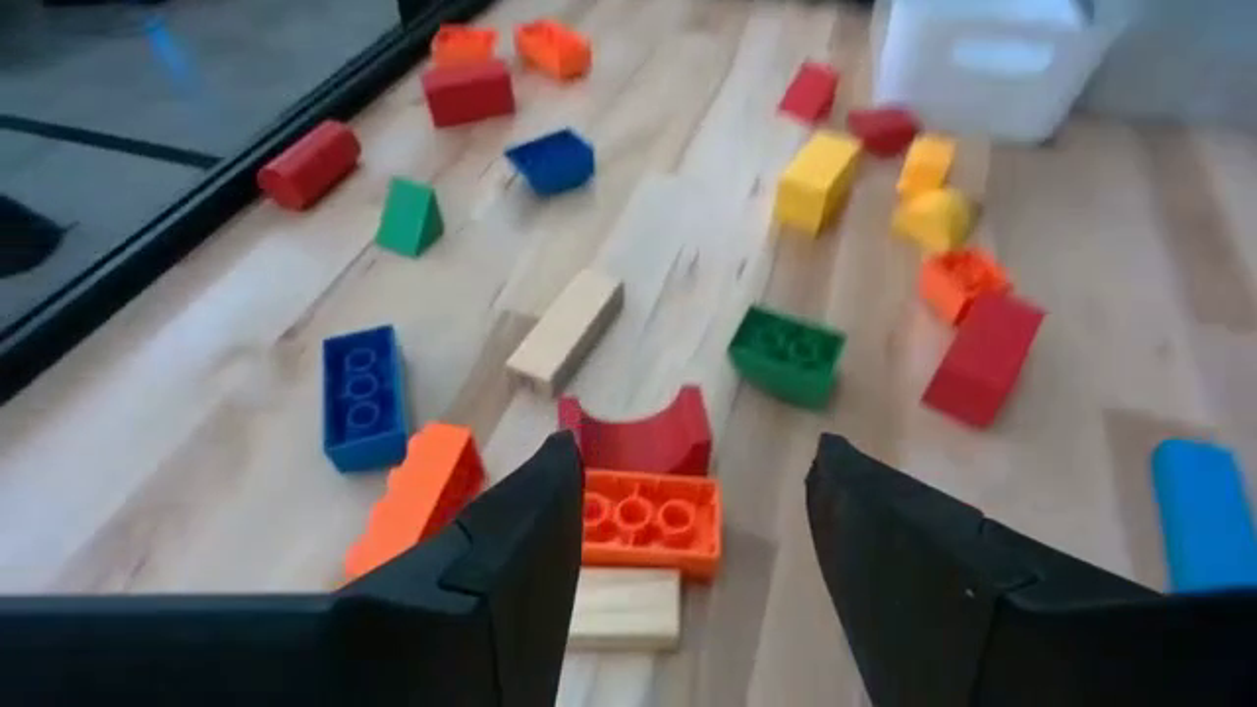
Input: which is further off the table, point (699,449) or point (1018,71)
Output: point (1018,71)
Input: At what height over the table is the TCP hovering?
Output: ~14.1 cm
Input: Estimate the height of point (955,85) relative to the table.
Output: ~3.6 cm
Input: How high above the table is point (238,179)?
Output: ~1.6 cm
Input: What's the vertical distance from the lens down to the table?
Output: ~23.7 cm
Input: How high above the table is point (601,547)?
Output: ~2.3 cm
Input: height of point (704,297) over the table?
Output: ~0.0 cm
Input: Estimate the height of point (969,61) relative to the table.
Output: ~5.3 cm
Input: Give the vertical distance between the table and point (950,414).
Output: ~0.0 cm
